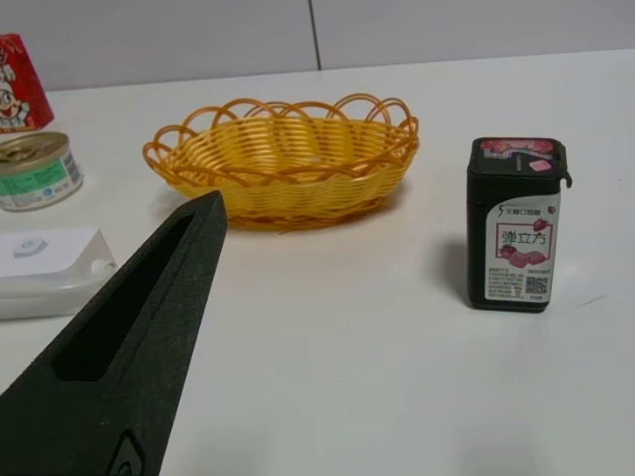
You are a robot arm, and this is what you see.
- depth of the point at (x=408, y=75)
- 23.8 inches
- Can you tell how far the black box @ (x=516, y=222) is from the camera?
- 10.2 inches
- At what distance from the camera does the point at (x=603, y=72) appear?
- 21.4 inches
